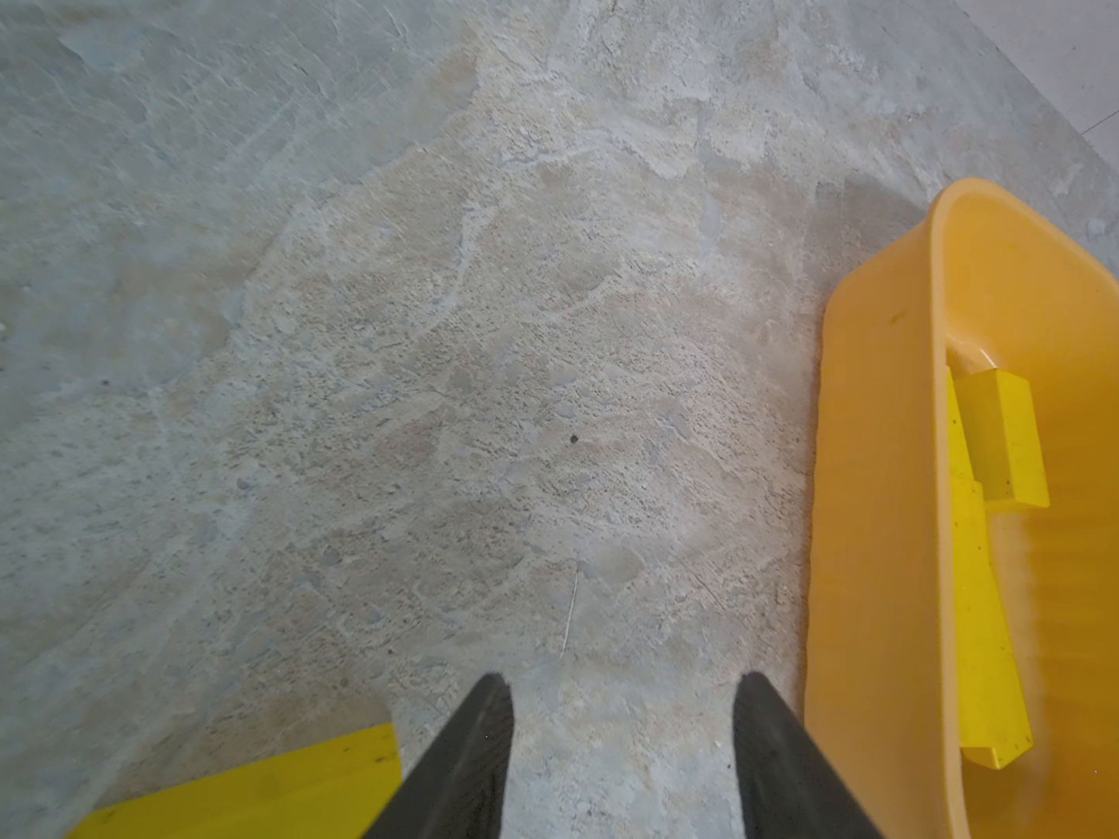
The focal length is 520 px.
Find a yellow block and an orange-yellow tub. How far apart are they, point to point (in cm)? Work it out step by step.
Yellow block: at (997, 408), depth ~ 23.8 cm
Orange-yellow tub: at (982, 295), depth ~ 25.6 cm
Gap across the image ~ 5.2 cm
Depth gap = 25.6 - 23.8 = 1.8 cm
Straight-line distance = sqrt(gap across the image**2 + depth gap**2) = sqrt(5.2**2 + 1.8**2) = 5.5 cm
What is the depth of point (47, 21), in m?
0.136
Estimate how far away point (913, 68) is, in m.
0.337
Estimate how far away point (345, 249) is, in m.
0.156
